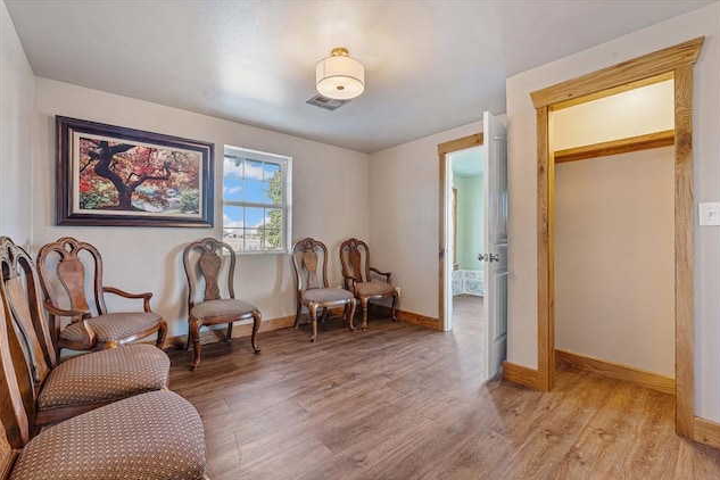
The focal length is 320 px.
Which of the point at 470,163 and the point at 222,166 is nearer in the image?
the point at 222,166

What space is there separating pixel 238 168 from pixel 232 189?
246 millimetres

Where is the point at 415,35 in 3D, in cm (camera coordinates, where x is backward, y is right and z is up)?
(-192, 34, 123)

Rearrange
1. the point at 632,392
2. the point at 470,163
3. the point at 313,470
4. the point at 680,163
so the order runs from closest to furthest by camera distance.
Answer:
the point at 313,470
the point at 680,163
the point at 632,392
the point at 470,163

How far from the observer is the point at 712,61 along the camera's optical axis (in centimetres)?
166

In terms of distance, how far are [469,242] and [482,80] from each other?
14.1ft

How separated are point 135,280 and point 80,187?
886mm

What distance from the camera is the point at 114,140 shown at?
9.08 ft

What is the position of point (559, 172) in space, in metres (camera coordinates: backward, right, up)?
(-2.75, 1.72, 0.59)

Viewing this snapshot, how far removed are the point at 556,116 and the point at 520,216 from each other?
1.05 m

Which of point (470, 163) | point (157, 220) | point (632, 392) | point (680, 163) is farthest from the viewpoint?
point (470, 163)

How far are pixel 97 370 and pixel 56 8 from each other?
1.92m

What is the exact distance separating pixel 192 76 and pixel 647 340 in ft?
12.9

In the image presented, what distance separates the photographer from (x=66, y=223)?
2567 millimetres

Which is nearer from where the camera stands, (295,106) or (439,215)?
(295,106)

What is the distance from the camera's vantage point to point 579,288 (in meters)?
2.67

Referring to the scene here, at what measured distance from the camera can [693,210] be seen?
171 centimetres

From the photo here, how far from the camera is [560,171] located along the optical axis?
275 cm

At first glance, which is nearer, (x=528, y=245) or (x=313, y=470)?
(x=313, y=470)

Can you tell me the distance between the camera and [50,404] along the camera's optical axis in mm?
1304

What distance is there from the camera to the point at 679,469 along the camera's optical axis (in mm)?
1479

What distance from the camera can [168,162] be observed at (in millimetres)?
3034

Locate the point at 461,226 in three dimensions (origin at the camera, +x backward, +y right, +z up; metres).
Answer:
(-6.42, 2.04, 0.26)
